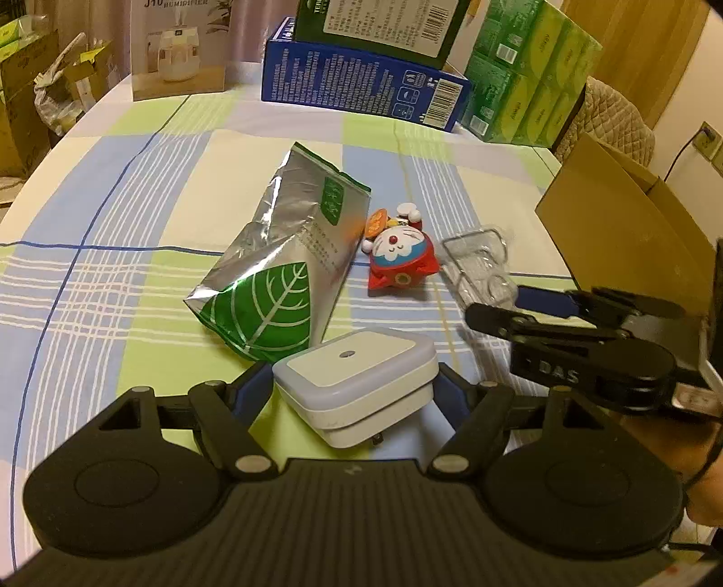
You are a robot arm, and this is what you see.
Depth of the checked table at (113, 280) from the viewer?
Approx. 19.7 cm.
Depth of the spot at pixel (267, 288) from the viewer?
Approx. 18.6 cm.
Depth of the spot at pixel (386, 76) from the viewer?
Approx. 38.2 cm.
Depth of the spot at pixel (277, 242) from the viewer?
Approx. 19.8 cm.
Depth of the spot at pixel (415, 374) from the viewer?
Approx. 12.4 cm.
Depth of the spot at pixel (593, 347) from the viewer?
Approx. 12.9 cm.
